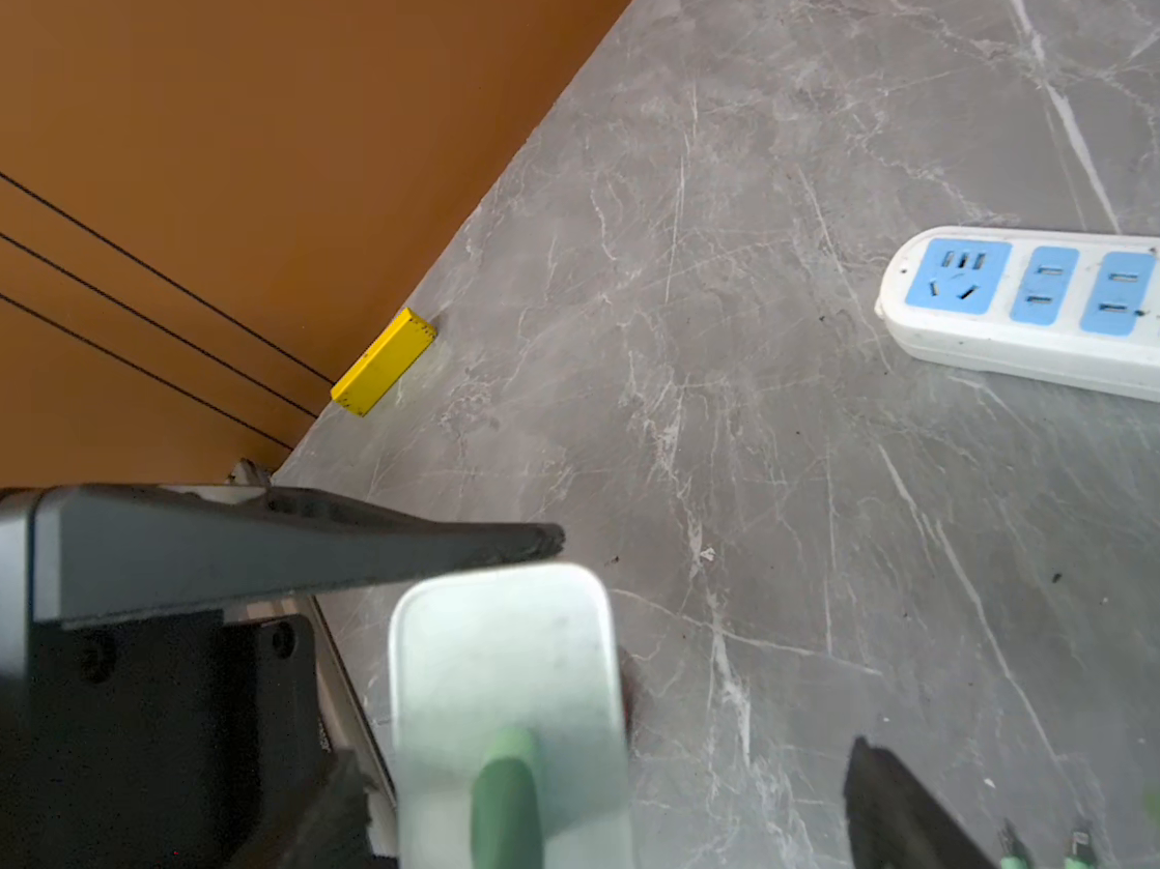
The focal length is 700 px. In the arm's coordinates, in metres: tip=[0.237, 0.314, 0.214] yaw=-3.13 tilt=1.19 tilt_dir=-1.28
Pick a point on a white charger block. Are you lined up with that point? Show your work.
White charger block: pixel (505, 677)
Where the gripper would land if lowered vertically: (611, 789)
Offset right in the image ≈ -0.007 m
Offset up in the image ≈ 0.011 m
Image right, in the arm's axes = (cos(yaw), sin(yaw)) = (cos(-3.13), sin(-3.13)) = (-1.000, -0.012)
Image up, in the arm's axes = (-sin(yaw), cos(yaw)) = (0.012, -1.000)
Move = offset right × image right + offset up × image up = -0.007 × (-1.000, -0.012) + 0.011 × (0.012, -1.000) = (0.007, -0.011) m
Target = tip + move = (0.237, 0.314) + (0.007, -0.011) = (0.244, 0.303) m
Distance to move = √(0.007² + (-0.011)²) = 0.013 m
Lined up (within 0.02 m)? 0.013 < 0.02, so yes
